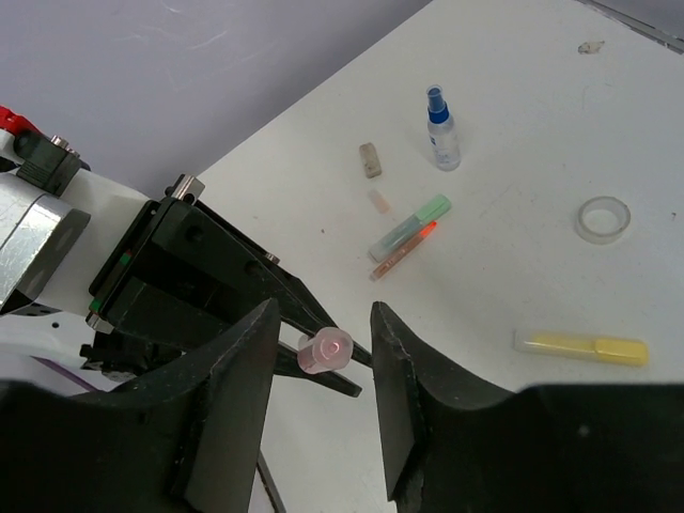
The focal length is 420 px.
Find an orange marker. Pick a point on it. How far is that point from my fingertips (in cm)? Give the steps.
Where the fingertips would meet: at (324, 309), depth ≈ 14.9 cm
Orange marker: at (419, 237), depth ≈ 52.9 cm
Ahead = object depth - fingertip depth = 52.9 - 14.9 = 38.0 cm
Right of the fingertips ≈ 10.3 cm
Down from the fingertips ≈ -4.8 cm
Straight-line distance = √(ahead² + right² + down²) = √(38.0² + 10.3² + (-4.8)²) = 39.7 cm
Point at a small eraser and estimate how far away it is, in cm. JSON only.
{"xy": [369, 155], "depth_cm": 60.1}
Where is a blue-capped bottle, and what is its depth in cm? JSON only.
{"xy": [440, 125], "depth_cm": 48.4}
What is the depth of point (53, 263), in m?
0.16
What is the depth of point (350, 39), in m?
0.72
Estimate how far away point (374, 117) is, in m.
0.64
